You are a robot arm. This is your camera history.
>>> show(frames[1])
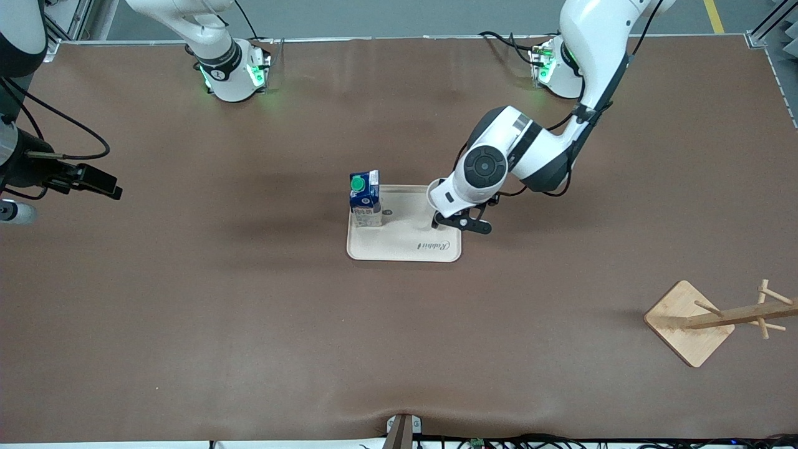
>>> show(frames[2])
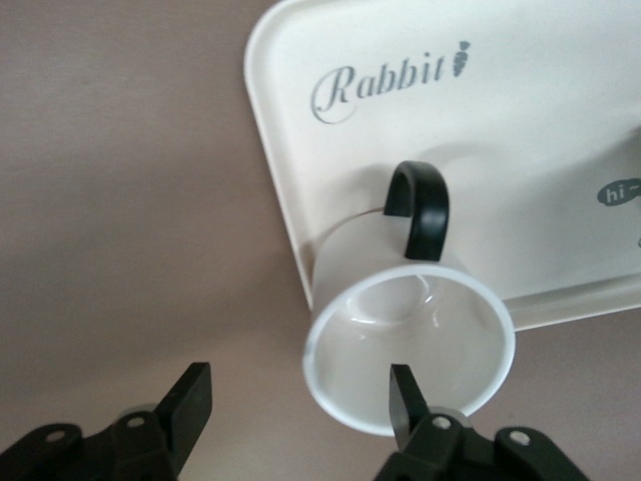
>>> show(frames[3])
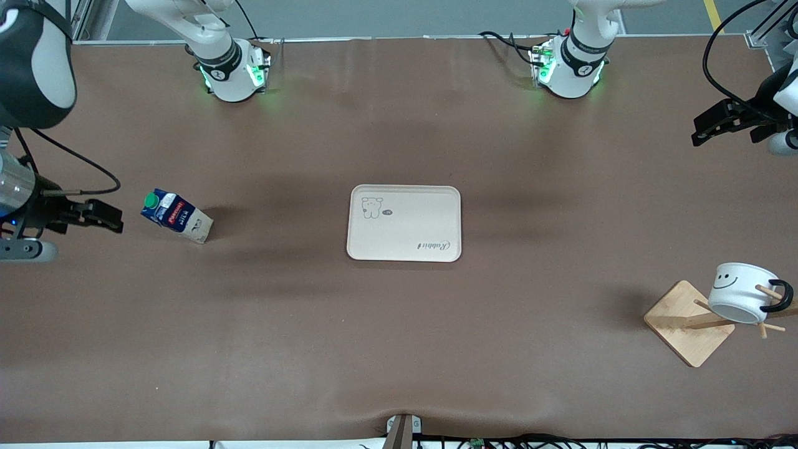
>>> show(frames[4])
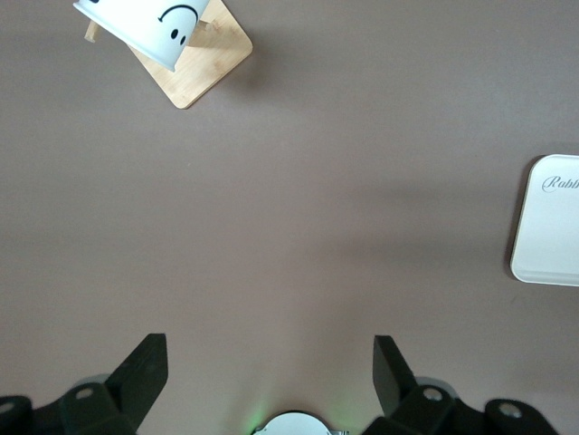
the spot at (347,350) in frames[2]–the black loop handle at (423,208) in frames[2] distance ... 11.0 centimeters
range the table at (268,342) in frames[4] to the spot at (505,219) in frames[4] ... 47.6 centimeters
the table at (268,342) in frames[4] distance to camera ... 66.7 centimeters
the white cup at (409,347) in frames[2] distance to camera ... 24.8 centimeters
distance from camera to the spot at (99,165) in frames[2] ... 22.2 centimeters
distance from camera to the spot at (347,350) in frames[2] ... 23.1 centimeters
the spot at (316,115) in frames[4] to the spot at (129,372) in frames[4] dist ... 51.5 centimeters
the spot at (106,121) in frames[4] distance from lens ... 59.1 centimeters
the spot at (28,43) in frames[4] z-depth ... 56.9 centimeters
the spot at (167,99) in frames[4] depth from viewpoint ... 57.8 centimeters
